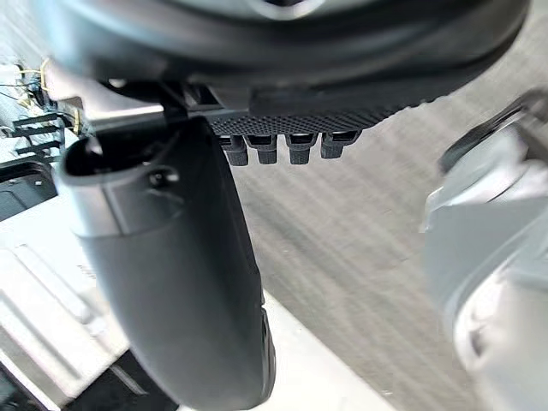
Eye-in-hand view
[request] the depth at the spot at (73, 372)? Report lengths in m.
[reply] 0.366 m
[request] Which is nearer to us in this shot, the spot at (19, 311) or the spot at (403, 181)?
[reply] the spot at (19, 311)
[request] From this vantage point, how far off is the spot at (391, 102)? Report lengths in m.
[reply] 0.062 m
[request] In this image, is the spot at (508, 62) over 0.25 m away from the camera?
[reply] yes
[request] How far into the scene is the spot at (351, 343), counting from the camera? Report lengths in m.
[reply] 0.933 m
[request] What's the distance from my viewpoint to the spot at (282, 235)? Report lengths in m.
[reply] 0.908 m
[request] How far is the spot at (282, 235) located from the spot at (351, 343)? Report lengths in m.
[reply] 0.453 m
